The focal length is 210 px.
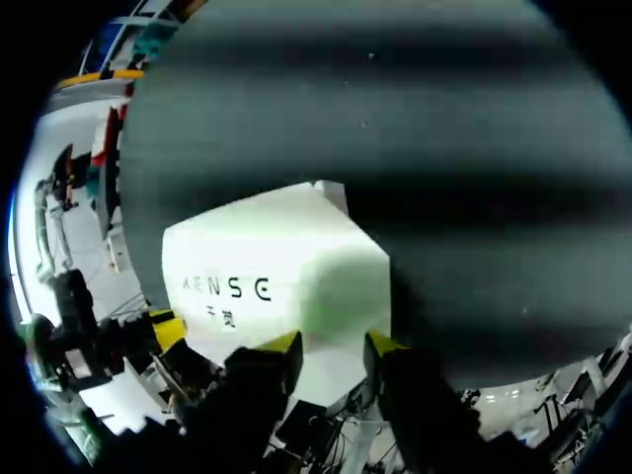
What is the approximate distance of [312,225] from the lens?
11.5 cm

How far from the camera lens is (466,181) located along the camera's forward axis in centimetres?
10.6

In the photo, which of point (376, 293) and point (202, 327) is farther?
point (202, 327)

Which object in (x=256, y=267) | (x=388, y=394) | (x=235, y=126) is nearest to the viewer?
(x=388, y=394)

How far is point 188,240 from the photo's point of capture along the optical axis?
0.523 feet

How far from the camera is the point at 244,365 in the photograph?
6.9cm

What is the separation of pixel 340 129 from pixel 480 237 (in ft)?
0.40

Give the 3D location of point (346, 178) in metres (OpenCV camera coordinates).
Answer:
(0.011, -0.051, 0.137)

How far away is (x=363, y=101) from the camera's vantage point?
11.4cm

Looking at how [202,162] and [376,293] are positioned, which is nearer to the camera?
[376,293]

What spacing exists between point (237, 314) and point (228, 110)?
19.6 cm

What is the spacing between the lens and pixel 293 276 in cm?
12.2

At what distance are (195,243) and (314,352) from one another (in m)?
0.14

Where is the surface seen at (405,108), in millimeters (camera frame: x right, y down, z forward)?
(50, -95, 106)

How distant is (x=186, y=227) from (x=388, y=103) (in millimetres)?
197

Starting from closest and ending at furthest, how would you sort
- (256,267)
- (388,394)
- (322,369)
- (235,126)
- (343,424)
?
(388,394)
(322,369)
(256,267)
(235,126)
(343,424)

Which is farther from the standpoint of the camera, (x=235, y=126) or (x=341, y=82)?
(x=235, y=126)

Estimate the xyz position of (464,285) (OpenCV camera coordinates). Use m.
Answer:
(0.097, 0.024, 0.125)

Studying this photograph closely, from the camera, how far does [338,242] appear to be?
0.375 feet

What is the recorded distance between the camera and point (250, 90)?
0.14 m

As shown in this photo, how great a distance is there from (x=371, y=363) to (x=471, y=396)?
59.66 inches

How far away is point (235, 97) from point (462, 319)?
0.29 m

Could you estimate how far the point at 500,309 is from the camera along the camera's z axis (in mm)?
116
